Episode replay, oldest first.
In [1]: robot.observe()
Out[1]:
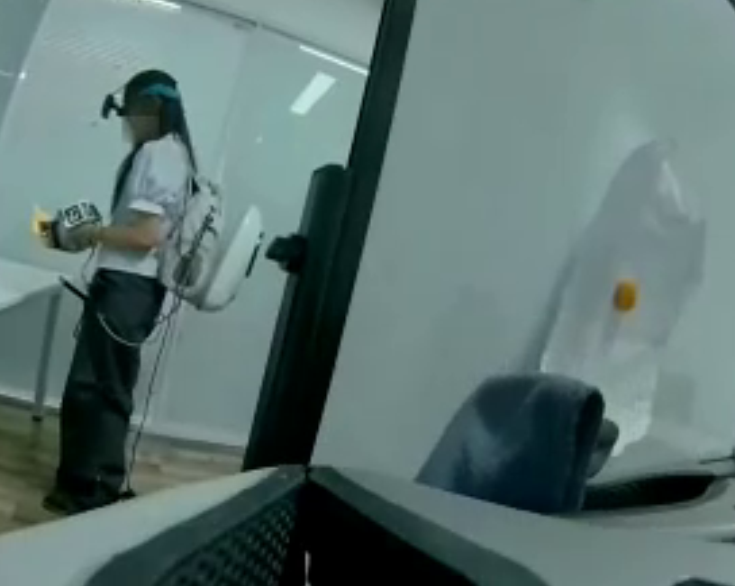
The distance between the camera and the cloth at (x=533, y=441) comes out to 14.6 cm.
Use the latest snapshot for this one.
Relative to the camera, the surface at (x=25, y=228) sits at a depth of 161.2 cm.
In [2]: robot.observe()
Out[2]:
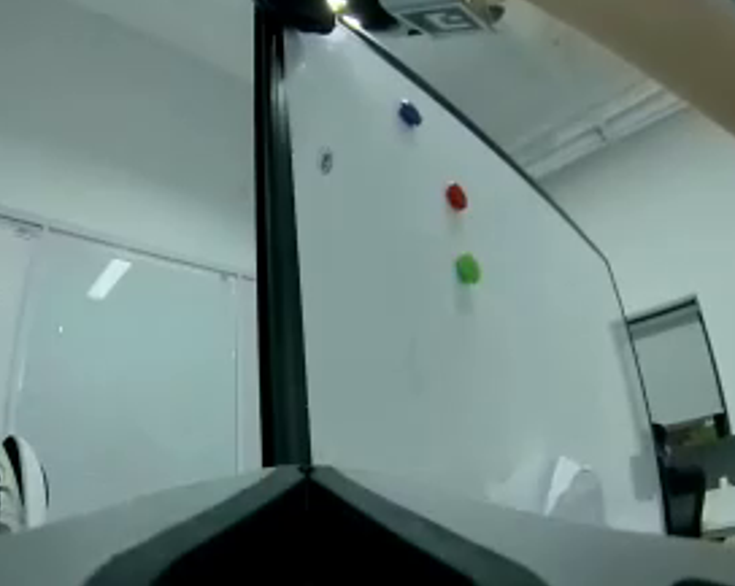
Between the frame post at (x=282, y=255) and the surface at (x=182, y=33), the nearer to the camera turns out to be the frame post at (x=282, y=255).
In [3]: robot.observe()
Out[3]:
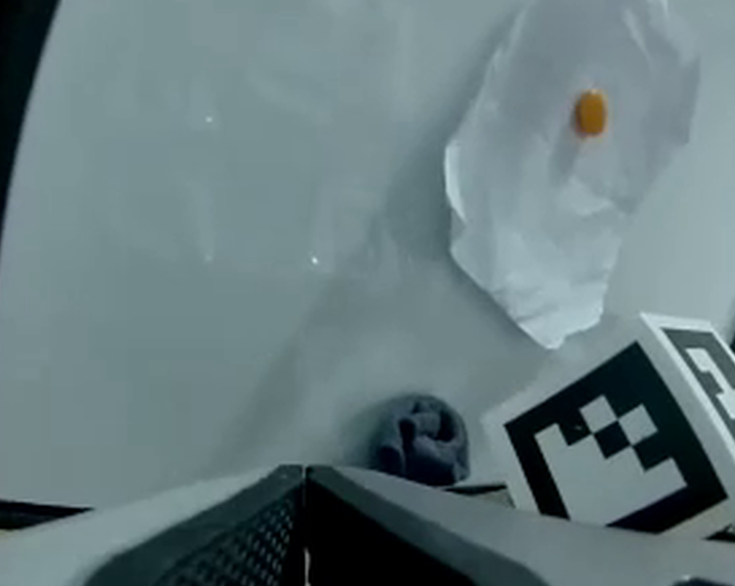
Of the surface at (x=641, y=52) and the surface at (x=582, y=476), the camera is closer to the surface at (x=582, y=476).
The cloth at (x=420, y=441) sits 22.1 cm from the camera.
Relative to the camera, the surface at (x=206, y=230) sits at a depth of 15.5 cm.
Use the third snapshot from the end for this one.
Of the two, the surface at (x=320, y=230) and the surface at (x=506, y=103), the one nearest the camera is the surface at (x=320, y=230).
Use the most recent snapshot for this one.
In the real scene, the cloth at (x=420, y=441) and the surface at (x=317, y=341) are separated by 8.2 cm, point to point.
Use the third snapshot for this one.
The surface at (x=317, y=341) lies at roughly 20.1 cm from the camera.
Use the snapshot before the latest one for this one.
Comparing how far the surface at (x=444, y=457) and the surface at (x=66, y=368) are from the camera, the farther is the surface at (x=66, y=368).
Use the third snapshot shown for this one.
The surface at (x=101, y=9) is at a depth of 10.5 cm.
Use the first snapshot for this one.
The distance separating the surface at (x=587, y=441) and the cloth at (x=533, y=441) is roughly 2.0 cm.
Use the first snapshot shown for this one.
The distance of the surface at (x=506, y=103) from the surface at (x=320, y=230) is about 18.9 cm.
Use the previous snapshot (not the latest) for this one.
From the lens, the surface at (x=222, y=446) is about 214.5 cm away.
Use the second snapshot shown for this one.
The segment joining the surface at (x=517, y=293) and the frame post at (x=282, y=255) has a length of 31.8 cm.
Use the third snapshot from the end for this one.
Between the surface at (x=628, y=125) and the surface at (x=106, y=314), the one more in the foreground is the surface at (x=628, y=125).
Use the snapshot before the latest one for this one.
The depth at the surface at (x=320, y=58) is 29.5 cm.
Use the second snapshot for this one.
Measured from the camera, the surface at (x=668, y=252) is 217.7 cm away.
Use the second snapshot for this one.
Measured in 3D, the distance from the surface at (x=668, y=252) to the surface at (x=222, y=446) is 281.0 cm.
